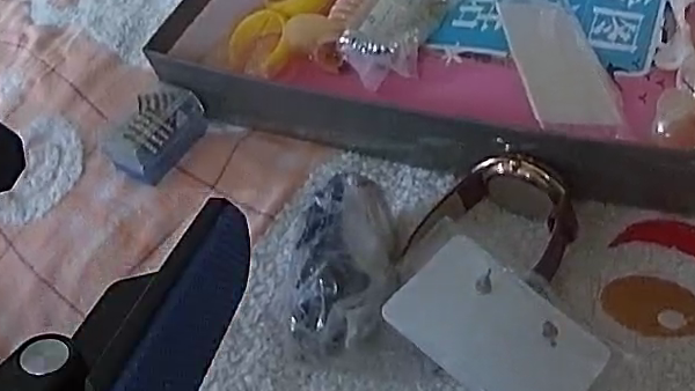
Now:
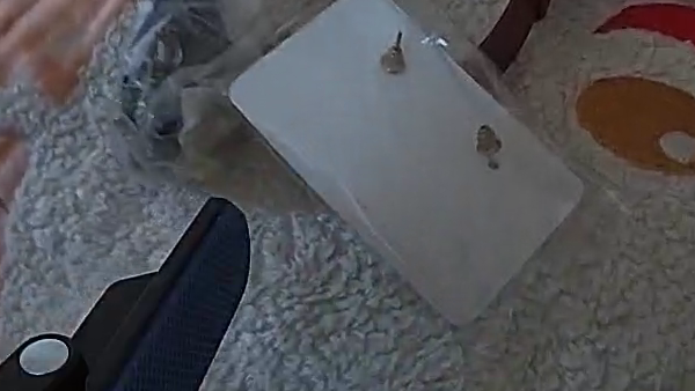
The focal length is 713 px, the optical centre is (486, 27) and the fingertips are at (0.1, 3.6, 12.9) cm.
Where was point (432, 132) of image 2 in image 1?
[513, 328]
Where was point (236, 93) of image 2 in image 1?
[386, 313]
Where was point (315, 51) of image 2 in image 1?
[432, 283]
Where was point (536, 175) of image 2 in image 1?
[581, 348]
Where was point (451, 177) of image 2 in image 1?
[528, 354]
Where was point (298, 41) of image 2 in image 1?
[420, 277]
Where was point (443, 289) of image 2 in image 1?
out of view
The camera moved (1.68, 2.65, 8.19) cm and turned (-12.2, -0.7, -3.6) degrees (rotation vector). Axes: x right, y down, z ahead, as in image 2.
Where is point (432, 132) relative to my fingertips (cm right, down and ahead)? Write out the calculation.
In image 1: (513, 328)
Lens distortion: noticeable, but triangulation still works here
Without the rotation = (513, 328) rotated by (12.2, 0.7, 3.6) degrees = (507, 163)
Shift in x = 507 − 432 = 75 px
Pixels from centre = 507 − 486 = 21 px
Depth = (focal length × move right − pixels from centre × move ahead) / shift = (713 × 1.68 − 21 × 8.19) / 75 = (1197.84 − 171.99) / 75 = 1025.85 / 75 = 13.7 cm
Right of the camera = (x − centre x) × depth / focal length = (432 − 486) × 13.7 / 713 = -1.0 cm
Down from the camera = (y − centre y) × depth / focal length = (132 − 27) × 13.7 / 713 = 2.0 cm
Offset = (right, down, depth) − fingertips = (-1.0, 2.0, 13.7) − (0.1, 3.6, 12.9) = (-1.1, -1.6, 0.8) cm
Would the fingertips close on that exact spot? maybe
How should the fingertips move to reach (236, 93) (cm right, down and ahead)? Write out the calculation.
In image 1: (386, 313)
Lens distortion: noticeable, but triangulation still works here
Without the rotation = (386, 313) rotated by (12.2, 0.7, 3.6) degrees = (388, 142)
Shift in x = 388 − 236 = 152 px
Pixels from centre = 388 − 486 = -98 px
Depth = (focal length × move right − pixels from centre × move ahead) / shift = (713 × 1.68 − (-98) × 8.19) / 152 = (1197.84 − (-802.62)) / 152 = 2000.46 / 152 = 13.2 cm
Right of the camera ≈ -4.8 cm
Down from the camera ≈ 1.3 cm
Offset = (right, down, depth) − fingertips = (-4.8, 1.3, 13.2) − (0.1, 3.6, 12.9) = (-4.9, -2.3, 0.3) cm
Would the fingertips close on that exact spot? no
